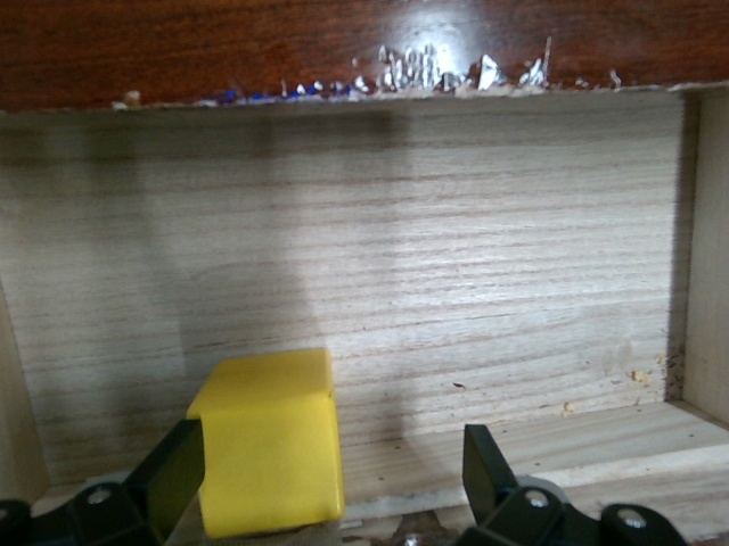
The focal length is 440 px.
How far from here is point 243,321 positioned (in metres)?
0.192

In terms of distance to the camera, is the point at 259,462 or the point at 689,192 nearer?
the point at 259,462

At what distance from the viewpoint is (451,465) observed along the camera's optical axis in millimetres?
191

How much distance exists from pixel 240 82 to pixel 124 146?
10.6cm

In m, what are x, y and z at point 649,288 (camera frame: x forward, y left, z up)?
(0.214, -0.139, -0.007)

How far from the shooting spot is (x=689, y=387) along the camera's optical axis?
220mm

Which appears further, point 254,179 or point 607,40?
point 254,179

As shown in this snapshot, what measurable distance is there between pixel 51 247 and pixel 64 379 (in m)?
0.056

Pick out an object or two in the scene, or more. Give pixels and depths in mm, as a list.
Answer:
- block (271, 444): 149 mm

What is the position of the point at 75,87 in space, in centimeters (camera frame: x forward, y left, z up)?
(9.1, 6.1, 3.9)

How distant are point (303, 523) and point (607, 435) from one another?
0.143 metres

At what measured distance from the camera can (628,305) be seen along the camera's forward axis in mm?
214

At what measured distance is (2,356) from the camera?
172 millimetres

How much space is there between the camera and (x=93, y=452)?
0.630 feet

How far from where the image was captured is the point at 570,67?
10.3 centimetres

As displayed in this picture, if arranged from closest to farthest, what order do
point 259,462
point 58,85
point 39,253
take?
1. point 58,85
2. point 259,462
3. point 39,253

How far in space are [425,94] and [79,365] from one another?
0.180 meters

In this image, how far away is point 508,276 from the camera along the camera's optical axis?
204 millimetres
